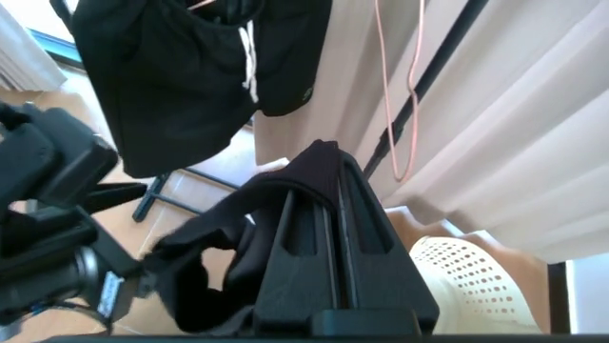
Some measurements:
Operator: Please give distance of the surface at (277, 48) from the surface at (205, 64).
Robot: They're about 0.157 m apart.
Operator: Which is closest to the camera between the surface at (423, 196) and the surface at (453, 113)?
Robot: The surface at (453, 113) is closest.
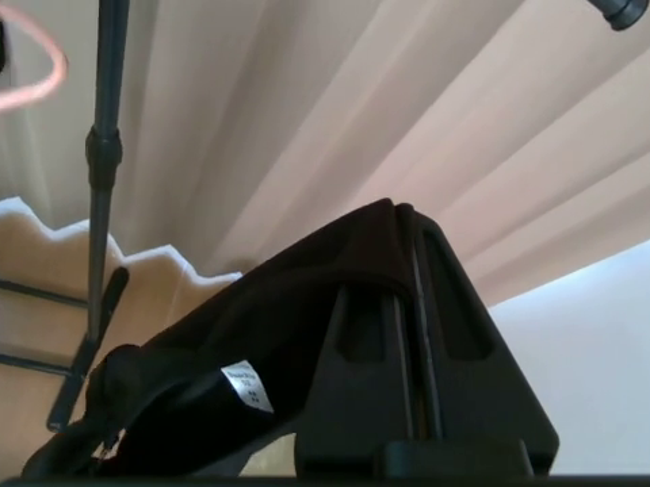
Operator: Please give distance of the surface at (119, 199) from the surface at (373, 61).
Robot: They're about 0.672 m apart.
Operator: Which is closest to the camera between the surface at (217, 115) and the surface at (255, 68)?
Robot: The surface at (255, 68) is closest.
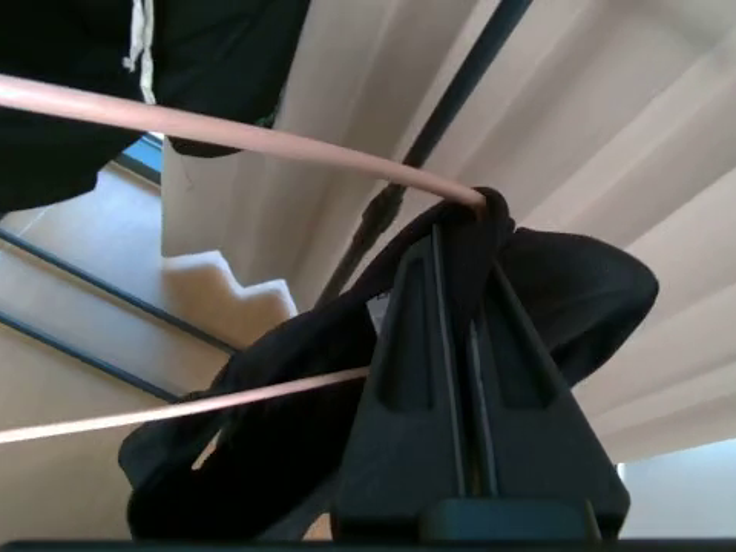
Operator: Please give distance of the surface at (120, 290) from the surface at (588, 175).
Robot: They're about 1.098 m apart.
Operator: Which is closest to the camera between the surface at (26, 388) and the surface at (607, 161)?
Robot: The surface at (607, 161) is closest.
